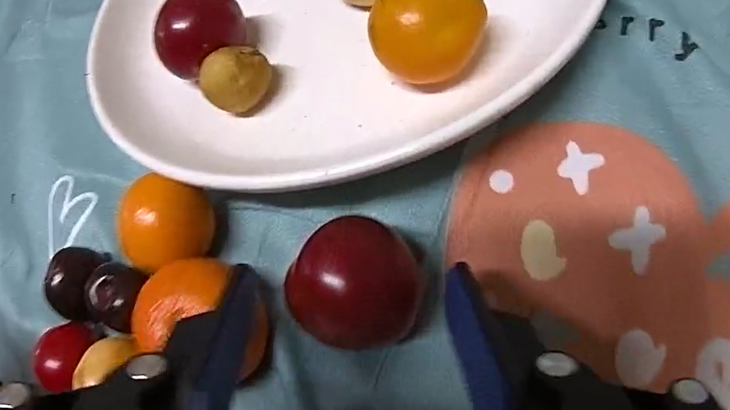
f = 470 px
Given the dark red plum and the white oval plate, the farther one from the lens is the white oval plate.
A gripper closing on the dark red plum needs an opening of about 38 mm.
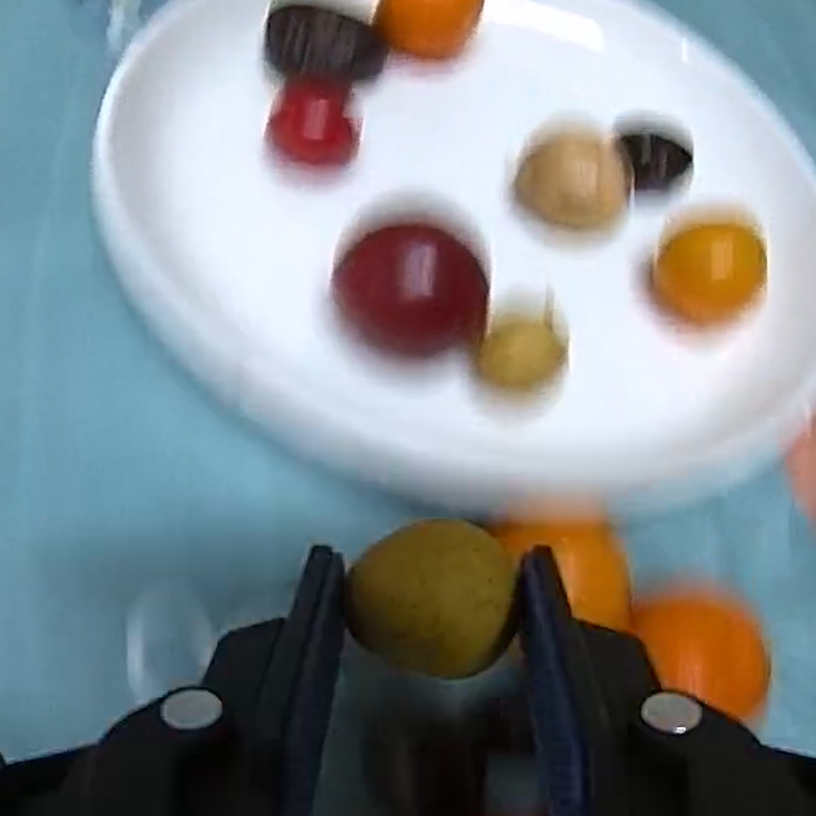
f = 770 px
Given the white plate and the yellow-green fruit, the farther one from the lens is the white plate.
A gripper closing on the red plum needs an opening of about 39 mm.
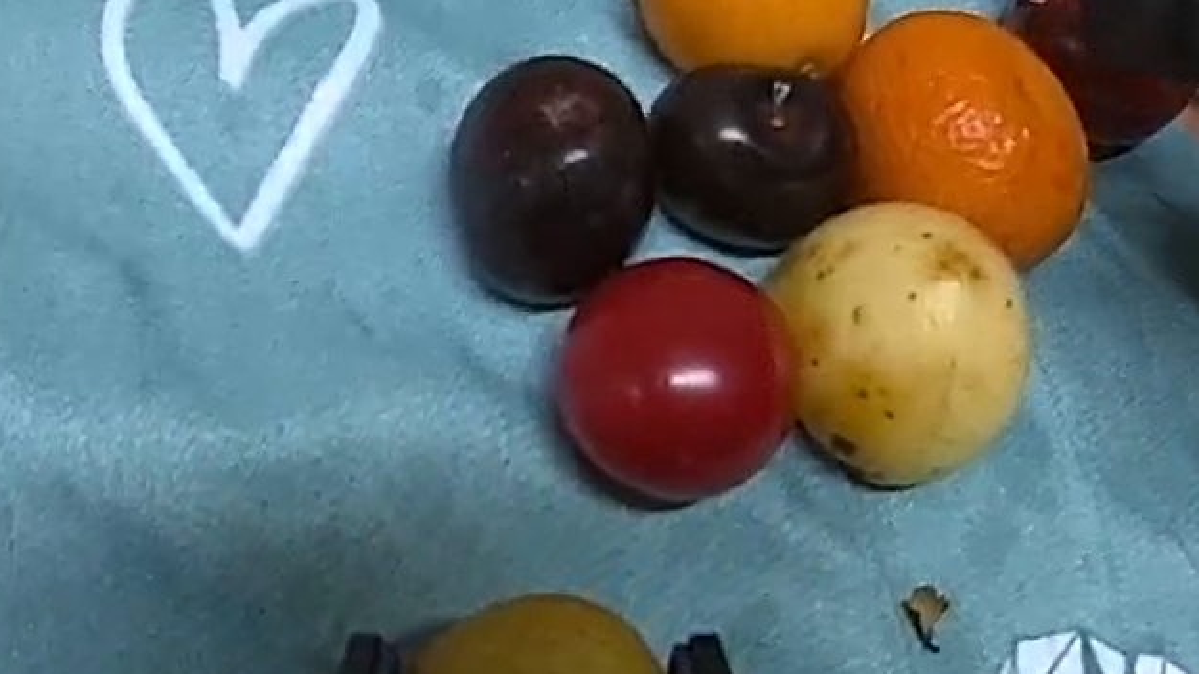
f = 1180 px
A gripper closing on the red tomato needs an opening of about 30 mm.
